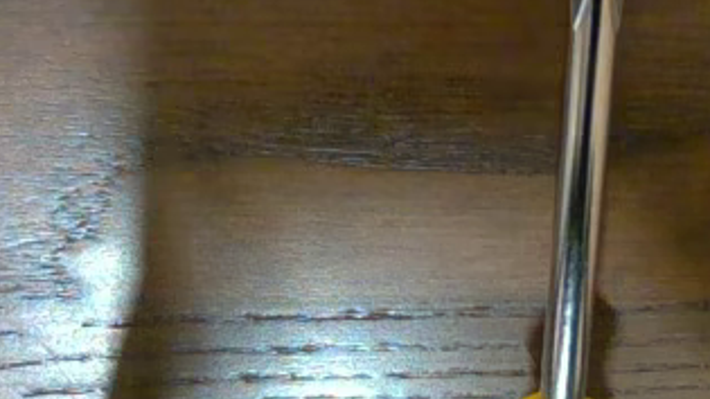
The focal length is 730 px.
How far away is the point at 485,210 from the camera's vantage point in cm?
8.2

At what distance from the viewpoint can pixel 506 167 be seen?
0.08m

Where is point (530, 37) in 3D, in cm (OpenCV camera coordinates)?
(1.8, -1.7, 7.5)

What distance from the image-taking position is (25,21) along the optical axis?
0.08 m

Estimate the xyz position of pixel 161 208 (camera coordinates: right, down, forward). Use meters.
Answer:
(-0.021, 0.001, 0.087)

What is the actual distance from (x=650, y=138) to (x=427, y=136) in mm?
24

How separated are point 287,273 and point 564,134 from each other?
3.6 centimetres

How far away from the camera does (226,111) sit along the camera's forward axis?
0.08 m

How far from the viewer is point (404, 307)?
0.285 feet

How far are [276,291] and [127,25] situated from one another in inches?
1.28

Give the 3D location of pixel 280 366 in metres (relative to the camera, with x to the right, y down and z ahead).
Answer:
(-0.009, 0.021, 0.092)

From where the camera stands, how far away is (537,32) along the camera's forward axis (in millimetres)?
74

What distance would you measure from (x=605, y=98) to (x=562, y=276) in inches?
0.80

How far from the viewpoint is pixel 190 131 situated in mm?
83

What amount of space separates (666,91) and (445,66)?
24mm

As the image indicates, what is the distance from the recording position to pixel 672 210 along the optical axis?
7.8 cm

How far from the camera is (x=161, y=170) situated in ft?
0.28
